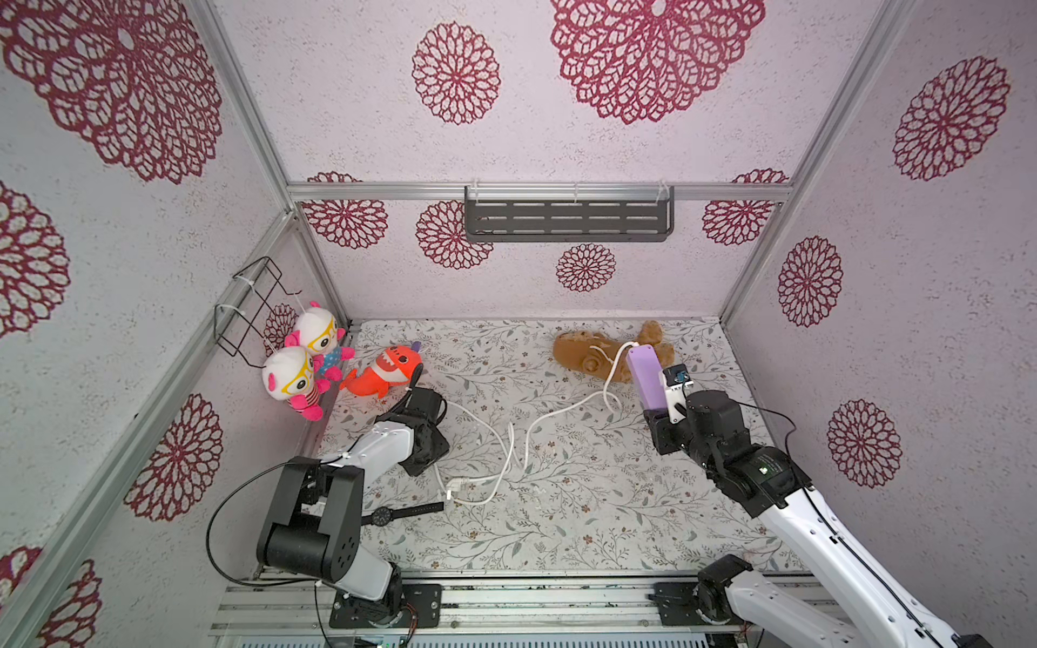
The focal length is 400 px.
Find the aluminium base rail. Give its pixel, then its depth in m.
(521, 610), 0.757 m
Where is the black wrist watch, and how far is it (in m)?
(381, 516), 0.861 m
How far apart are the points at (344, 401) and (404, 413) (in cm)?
38.8
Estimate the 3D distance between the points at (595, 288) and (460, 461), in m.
0.64
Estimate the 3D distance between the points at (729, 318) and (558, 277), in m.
0.56
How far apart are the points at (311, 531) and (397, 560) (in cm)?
41.6
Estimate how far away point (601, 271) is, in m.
1.16
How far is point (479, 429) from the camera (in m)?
1.00
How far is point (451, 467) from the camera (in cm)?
93.9
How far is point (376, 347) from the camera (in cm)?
117.7
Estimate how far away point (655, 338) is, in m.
1.09
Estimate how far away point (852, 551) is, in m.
0.44
